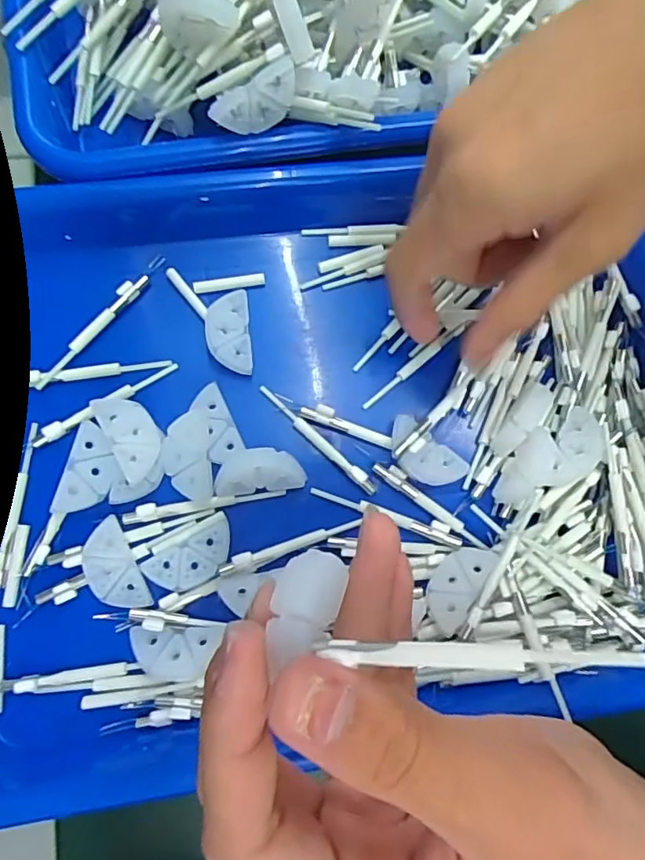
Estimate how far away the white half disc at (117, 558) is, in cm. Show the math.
Endpoints: (106, 517), (147, 607)
Physical size ≈ 4.1 cm
Size in the image = √((147 − 106)² + (607 − 517)²) = 99 px
Focal length ≈ 550 px
Distance from the camera = focal length × physical size / size in the image = 550 × 4.1 / 99 = 22.8 cm
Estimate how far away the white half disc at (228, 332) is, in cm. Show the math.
Endpoints: (236, 290), (243, 375)
Physical size ≈ 3.9 cm
Size in the image = √((243 − 236)² + (375 − 290)²) = 85 px
Distance from the camera = focal length × physical size / size in the image = 550 × 3.9 / 85 = 25.2 cm
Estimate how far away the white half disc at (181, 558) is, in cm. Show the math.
Endpoints: (145, 577), (229, 525)
Physical size ≈ 4.2 cm
Size in the image = √((229 − 145)² + (577 − 525)²) = 99 px
Distance from the camera = focal length × physical size / size in the image = 550 × 4.2 / 99 = 23.3 cm
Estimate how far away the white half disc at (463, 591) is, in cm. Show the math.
Endpoints: (487, 548), (440, 634)
Physical size ≈ 4.1 cm
Size in the image = √((487 − 440)² + (634 − 548)²) = 98 px
Distance from the camera = focal length × physical size / size in the image = 550 × 4.1 / 98 = 23.0 cm
